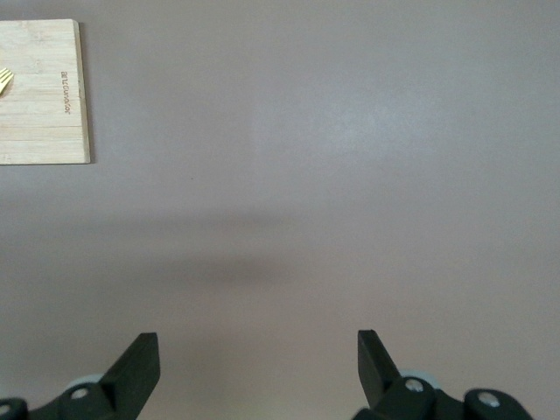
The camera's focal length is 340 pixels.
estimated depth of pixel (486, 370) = 24.6 in
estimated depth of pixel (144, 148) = 23.7 in
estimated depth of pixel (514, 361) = 24.3 in
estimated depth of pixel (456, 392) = 25.0 in
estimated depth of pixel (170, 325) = 25.6 in
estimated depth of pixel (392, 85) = 22.1 in
